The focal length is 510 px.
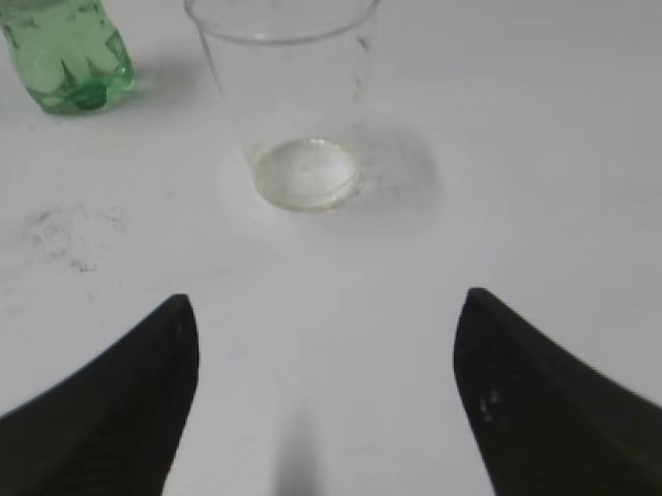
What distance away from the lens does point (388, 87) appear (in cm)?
30.3

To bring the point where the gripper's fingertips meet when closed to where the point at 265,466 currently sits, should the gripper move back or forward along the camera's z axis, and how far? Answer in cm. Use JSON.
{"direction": "forward", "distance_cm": 4.1}

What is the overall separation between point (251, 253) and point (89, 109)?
0.148 meters

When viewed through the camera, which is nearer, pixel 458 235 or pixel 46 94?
pixel 458 235

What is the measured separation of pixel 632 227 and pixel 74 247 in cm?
24.6

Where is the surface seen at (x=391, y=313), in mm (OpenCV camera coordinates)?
(23, 33, 199)

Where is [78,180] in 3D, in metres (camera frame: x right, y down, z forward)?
(-0.127, -0.024, 0.255)

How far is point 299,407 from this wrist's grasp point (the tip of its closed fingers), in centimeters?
6.5

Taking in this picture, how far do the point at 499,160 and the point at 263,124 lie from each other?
12.5 centimetres

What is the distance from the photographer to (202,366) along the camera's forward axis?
0.185m

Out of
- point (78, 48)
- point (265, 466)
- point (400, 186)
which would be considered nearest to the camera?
point (265, 466)

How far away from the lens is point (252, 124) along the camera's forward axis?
20.6 centimetres

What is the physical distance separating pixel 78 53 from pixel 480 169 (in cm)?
21.9

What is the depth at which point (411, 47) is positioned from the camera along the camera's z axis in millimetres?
333

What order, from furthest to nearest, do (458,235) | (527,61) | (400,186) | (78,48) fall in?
(527,61) > (78,48) > (400,186) > (458,235)

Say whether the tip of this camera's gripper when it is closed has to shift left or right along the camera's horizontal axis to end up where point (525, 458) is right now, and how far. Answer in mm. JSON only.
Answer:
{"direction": "right", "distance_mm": 35}

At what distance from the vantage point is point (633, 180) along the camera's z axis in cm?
24.6

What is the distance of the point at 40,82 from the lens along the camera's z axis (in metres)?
0.276

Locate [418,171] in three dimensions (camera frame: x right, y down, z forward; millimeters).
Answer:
(43, -29, 254)

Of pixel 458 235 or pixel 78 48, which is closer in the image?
pixel 458 235

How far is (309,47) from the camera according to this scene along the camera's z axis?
170mm

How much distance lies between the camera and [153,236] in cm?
22.9

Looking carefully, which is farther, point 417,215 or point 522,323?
point 417,215

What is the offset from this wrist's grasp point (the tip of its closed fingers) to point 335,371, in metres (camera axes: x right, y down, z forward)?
(0.002, 0.026, 0.062)

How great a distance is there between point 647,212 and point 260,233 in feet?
0.575

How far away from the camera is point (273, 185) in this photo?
23.5 cm

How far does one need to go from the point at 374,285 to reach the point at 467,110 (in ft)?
0.436
